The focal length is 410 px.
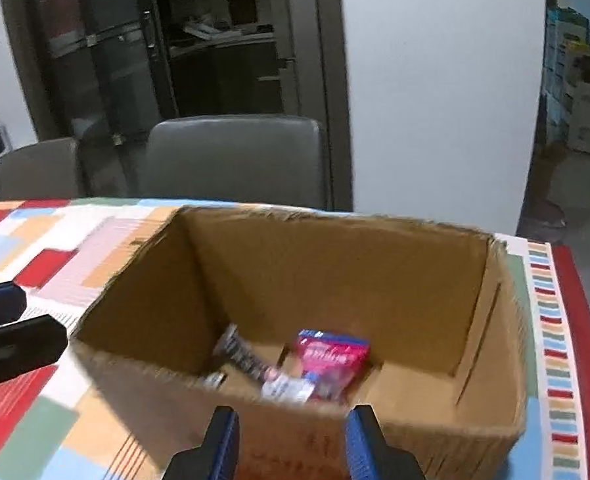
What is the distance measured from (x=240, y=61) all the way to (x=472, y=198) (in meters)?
2.683

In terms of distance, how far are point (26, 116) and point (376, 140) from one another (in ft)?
5.650

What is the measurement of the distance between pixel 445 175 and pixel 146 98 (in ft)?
4.106

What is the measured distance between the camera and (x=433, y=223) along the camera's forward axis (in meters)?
0.256

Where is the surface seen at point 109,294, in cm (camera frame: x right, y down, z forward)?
(-11.5, 3.0, 23.1)

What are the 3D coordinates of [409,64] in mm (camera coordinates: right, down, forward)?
(342, -544, 1124)

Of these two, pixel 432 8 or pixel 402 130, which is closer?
pixel 432 8

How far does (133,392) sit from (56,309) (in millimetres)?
357

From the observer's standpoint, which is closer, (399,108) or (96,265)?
(96,265)

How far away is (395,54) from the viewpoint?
1120mm

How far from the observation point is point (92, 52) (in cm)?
153.9

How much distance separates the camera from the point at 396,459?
86mm

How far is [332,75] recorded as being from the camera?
122.9 cm

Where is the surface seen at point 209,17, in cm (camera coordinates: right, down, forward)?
(-79.5, -218.3, 344.5)

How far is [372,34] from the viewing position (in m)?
1.107

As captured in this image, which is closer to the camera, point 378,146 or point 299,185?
point 299,185

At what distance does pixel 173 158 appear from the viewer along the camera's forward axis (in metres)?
0.734

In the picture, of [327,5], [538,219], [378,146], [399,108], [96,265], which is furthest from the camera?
[538,219]

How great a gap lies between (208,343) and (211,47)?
3.425 m

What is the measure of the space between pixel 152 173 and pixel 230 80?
3002 mm

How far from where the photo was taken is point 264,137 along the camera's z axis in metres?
0.668

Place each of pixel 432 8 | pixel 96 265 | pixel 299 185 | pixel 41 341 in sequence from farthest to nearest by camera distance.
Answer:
1. pixel 432 8
2. pixel 299 185
3. pixel 96 265
4. pixel 41 341

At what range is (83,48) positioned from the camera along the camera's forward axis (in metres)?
1.537
